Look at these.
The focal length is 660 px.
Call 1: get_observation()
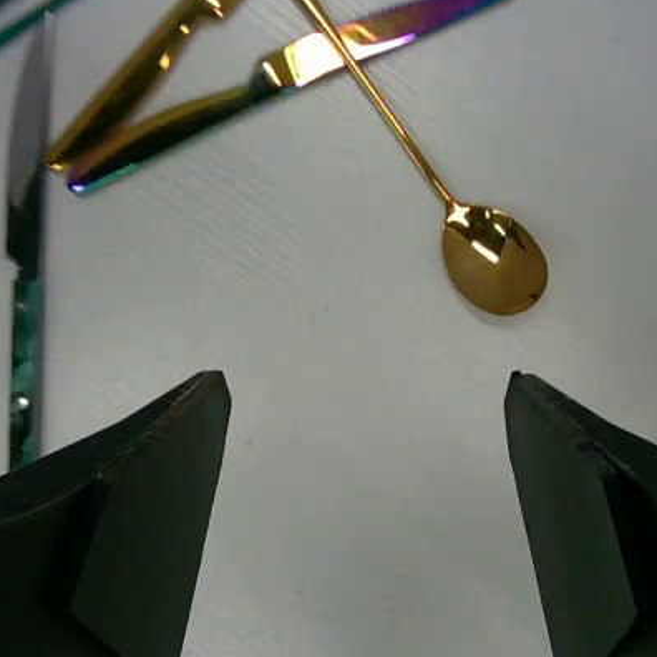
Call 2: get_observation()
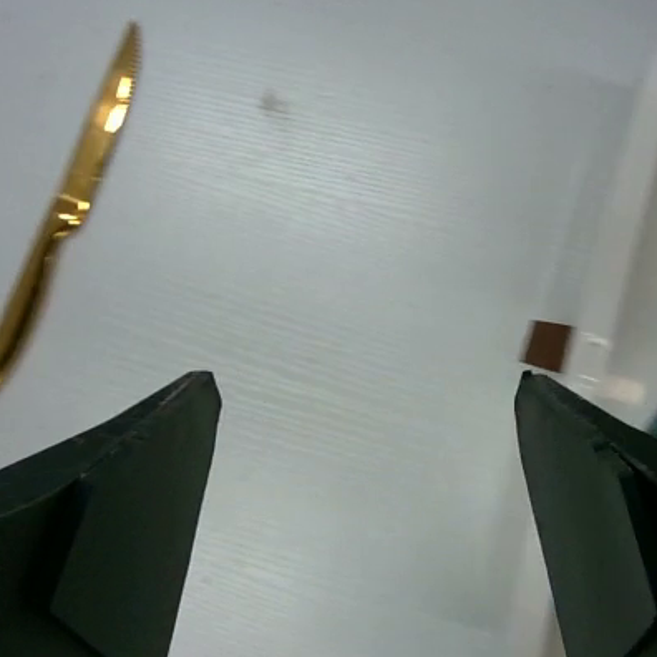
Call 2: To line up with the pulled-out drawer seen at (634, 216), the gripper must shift right.
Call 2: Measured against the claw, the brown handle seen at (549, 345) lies right.
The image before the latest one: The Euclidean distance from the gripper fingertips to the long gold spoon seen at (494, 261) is 14.6 cm.
